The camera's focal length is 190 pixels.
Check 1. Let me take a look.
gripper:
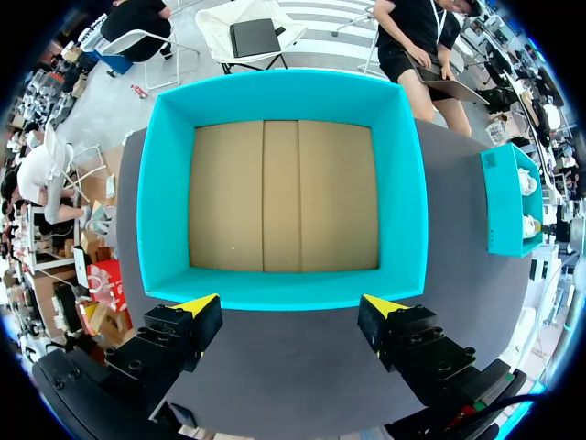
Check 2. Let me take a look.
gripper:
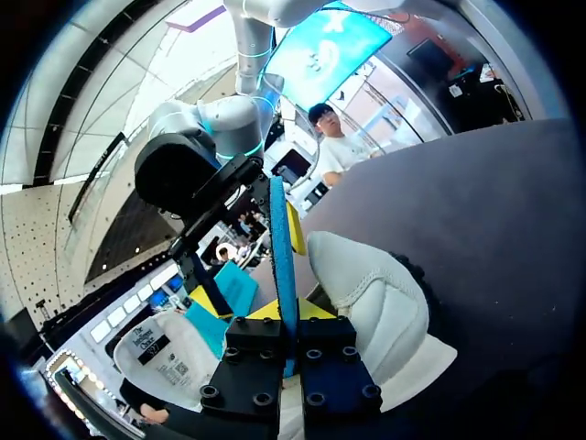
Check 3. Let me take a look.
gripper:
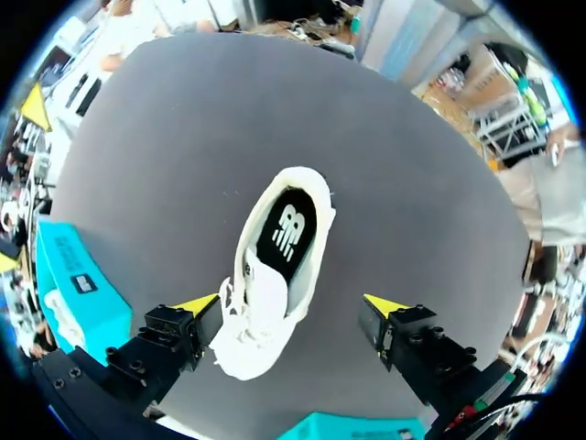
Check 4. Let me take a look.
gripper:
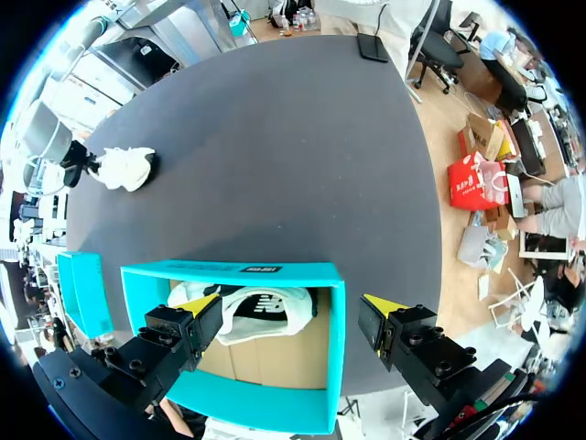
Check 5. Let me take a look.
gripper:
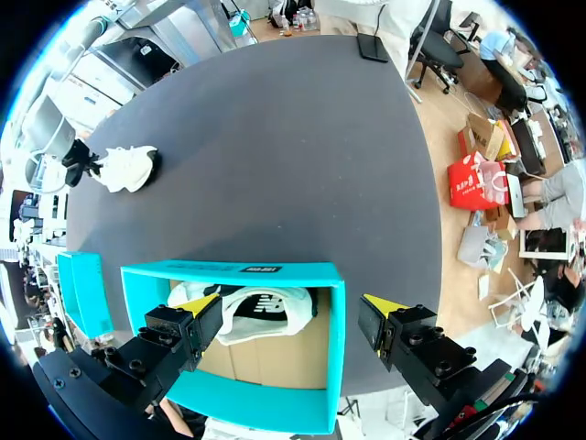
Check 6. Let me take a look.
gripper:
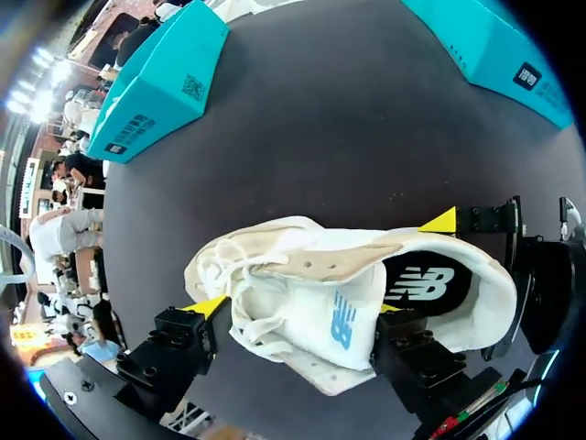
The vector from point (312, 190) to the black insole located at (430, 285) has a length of 14.4 centimetres.
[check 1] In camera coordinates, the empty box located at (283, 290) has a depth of 24.1 centimetres.
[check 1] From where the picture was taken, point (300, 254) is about 33.1 centimetres away.
